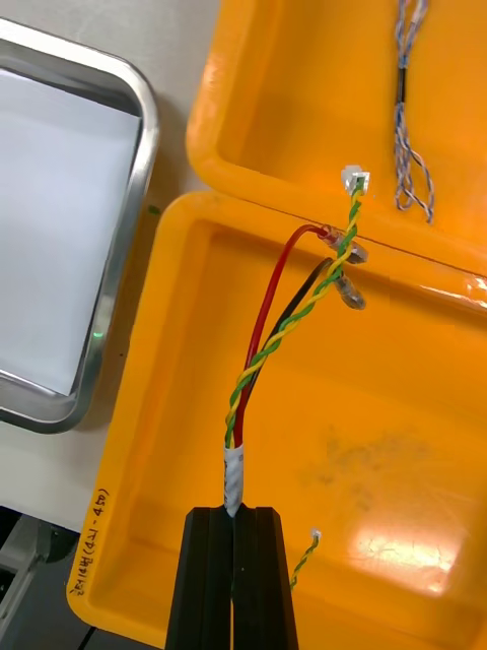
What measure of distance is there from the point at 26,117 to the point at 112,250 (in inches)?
4.45

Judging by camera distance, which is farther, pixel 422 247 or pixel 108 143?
pixel 108 143

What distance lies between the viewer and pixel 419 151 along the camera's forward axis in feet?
0.829

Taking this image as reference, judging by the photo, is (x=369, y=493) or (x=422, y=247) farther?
(x=369, y=493)

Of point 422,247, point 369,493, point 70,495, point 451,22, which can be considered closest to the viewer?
point 422,247

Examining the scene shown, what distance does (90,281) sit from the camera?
29.2 cm

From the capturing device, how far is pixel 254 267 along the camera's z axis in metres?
0.279

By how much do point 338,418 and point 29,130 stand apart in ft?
0.981

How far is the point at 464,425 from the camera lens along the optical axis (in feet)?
0.949

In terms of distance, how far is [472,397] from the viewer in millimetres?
284

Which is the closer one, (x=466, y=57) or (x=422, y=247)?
(x=422, y=247)

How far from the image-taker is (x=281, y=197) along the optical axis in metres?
0.206

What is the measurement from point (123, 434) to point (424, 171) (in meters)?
0.250

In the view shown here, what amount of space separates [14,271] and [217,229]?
17.1 centimetres

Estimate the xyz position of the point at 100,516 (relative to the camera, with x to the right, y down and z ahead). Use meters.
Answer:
(-0.087, 0.125, 0.259)

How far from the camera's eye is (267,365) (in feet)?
0.962

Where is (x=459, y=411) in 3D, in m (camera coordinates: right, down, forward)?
(0.162, 0.063, 0.287)

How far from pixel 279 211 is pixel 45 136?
0.181m

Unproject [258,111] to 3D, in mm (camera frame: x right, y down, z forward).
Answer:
(15, -137, 256)

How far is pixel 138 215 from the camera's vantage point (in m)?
0.252

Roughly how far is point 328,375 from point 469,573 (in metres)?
0.202

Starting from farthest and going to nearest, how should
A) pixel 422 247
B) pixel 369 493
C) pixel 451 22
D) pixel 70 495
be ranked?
pixel 70 495
pixel 369 493
pixel 451 22
pixel 422 247

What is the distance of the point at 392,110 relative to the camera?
9.82 inches
